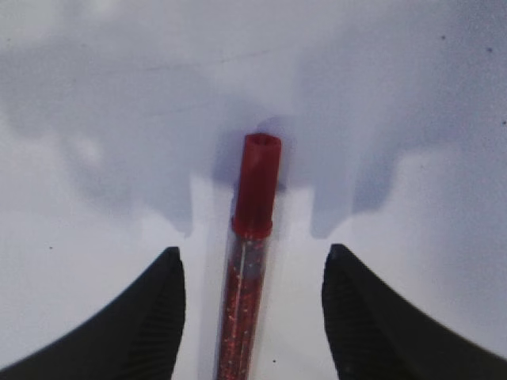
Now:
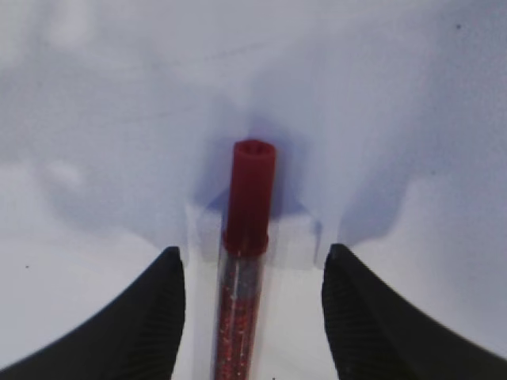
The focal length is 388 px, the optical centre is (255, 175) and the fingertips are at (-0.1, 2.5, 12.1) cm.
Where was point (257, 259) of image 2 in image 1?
[263, 241]
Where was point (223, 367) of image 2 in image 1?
[229, 344]
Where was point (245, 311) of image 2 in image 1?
[250, 290]
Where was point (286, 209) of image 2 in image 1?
[291, 185]
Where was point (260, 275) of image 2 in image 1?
[264, 255]
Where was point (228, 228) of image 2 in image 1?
[236, 213]
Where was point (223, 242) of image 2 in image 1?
[231, 225]
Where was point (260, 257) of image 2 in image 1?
[265, 240]
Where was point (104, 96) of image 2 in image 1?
[127, 91]
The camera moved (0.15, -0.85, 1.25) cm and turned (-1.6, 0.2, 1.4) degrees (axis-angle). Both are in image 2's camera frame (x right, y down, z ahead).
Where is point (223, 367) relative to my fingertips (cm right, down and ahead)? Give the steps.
Match in image 1: (229, 344)
Lens distortion: small
Corrected for the turn = (229, 344) rotated by (1.6, -0.2, -1.4) degrees = (232, 332)
Parallax in y = 332 − 367 = -35 px
Pixels from centre = 332 − 175 = 157 px
Depth = (focal length × move down − pixels from centre × move ahead) / parallax = (388 × (-0.85) − 157 × 1.25) / (-35) = (-329.8 − 196.25) / (-35) = -526.05 / (-35) = 15.0 cm
Right of the camera = (x − centre x) × depth / focal length = (223 − 255) × 15.0 / 388 = -1.2 cm
Down from the camera = (y − centre y) × depth / focal length = (367 − 175) × 15.0 / 388 = 7.4 cm
From the fingertips = (right, down, depth) − fingertips = (-1.2, 7.4, 15.0) − (-0.1, 2.5, 12.1) = (-1.1, 4.9, 2.9) cm
Is that point where the fingertips would close? no
